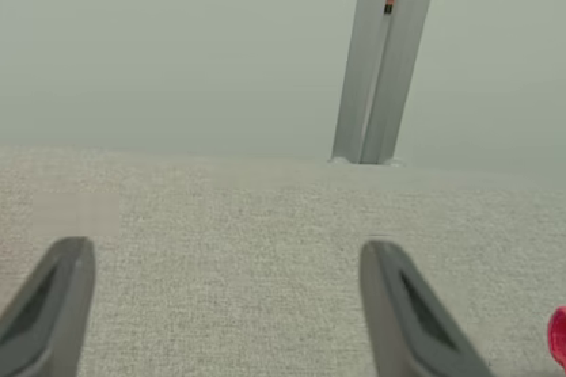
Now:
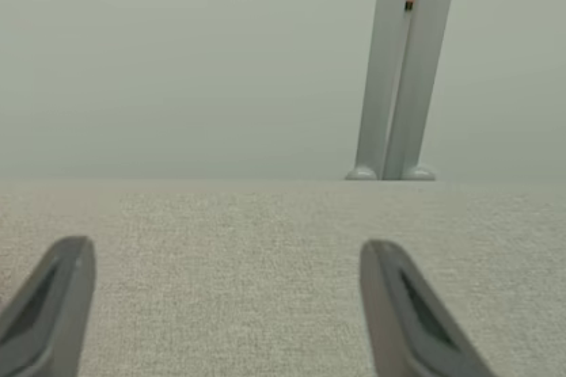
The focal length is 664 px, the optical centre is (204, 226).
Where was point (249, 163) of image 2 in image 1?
[227, 148]
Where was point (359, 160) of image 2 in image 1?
[336, 148]
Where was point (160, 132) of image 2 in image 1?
[141, 113]
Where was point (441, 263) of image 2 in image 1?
[401, 237]
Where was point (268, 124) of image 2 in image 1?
[247, 110]
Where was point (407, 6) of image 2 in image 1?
out of view
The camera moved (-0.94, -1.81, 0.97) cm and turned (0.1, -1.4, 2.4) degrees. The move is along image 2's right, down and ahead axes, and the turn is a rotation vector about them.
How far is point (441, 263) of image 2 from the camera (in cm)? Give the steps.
In image 1: (401, 237)
Lens distortion: small
Without the rotation = (401, 237) rotated by (-0.1, 1.4, -2.4) degrees = (419, 230)
Parallax in y = 230 - 263 = -33 px
Pixels from centre = 230 - 226 = 4 px
Depth = (focal length * move down - pixels from centre * move ahead) / parallax = (664 * (-1.81) - 4 * 0.97) / (-33) = (-1201.84 - 3.88) / (-33) = -1205.72 / (-33) = 36.5 cm
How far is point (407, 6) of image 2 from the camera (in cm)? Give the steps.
In image 1: out of view, so can't triangulate
Depth ~ 69.6 cm
